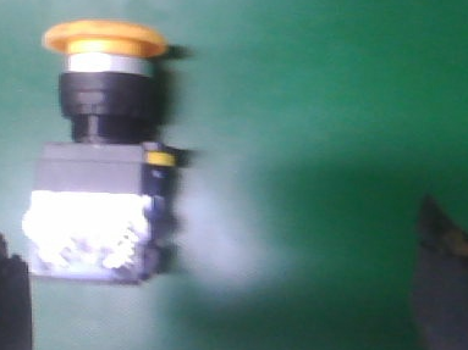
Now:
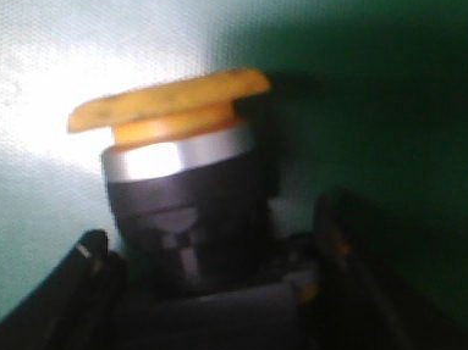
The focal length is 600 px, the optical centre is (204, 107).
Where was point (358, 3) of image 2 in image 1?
[286, 22]
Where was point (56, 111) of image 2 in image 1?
hidden
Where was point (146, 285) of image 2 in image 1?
on the gripper
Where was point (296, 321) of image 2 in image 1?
on the gripper
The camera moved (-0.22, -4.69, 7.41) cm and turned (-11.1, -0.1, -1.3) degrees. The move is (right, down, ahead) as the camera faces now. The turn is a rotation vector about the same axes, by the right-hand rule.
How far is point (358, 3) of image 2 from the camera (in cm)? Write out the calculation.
Match in image 1: (286, 22)
Lens distortion: small
With the camera's turn undone = (286, 22) rotated by (11.1, 0.1, 1.3) degrees = (294, -99)
Disparity in y = -99 - 3 = -102 px
Pixels from centre = -99 - 107 = -206 px
Depth = (focal length * move down - pixels from centre * move ahead) / disparity = (600 * (-4.69) - (-206) * 7.41) / (-102) = (-2814 - (-1526.46)) / (-102) = -1287.54 / (-102) = 12.6 cm
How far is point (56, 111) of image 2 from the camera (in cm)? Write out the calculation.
Match in image 1: hidden, so can't triangulate
Estimated depth ≈ 13.4 cm
